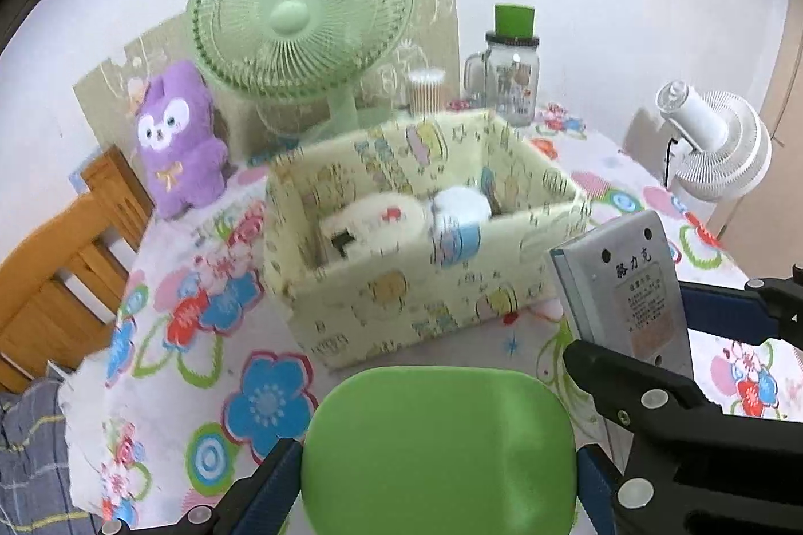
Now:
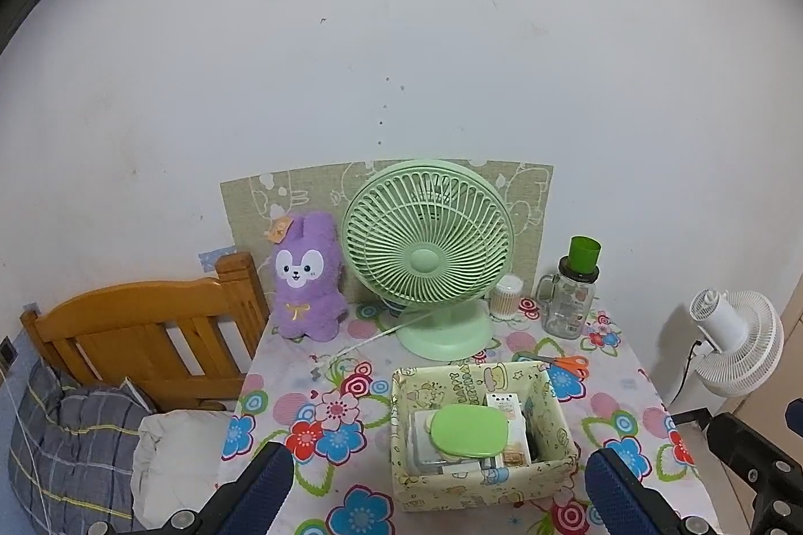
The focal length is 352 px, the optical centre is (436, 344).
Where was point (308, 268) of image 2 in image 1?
[172, 120]
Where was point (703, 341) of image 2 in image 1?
[679, 139]
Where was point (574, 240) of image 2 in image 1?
[499, 9]
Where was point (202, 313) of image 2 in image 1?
[86, 241]
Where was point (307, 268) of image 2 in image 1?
[171, 121]
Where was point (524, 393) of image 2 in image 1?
[476, 166]
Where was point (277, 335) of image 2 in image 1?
[159, 221]
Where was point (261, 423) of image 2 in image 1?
[142, 322]
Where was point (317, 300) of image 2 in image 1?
[189, 153]
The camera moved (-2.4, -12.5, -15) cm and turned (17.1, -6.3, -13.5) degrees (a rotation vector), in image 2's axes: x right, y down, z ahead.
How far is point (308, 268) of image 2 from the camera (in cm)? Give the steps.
Same point in image 1: (172, 120)
Lens distortion: too large to triangulate
Depth by eye ≈ 54.6 cm
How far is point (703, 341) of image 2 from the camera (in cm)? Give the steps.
Same point in image 1: (679, 139)
Lens distortion: too large to triangulate
Depth by eye ≈ 67.6 cm
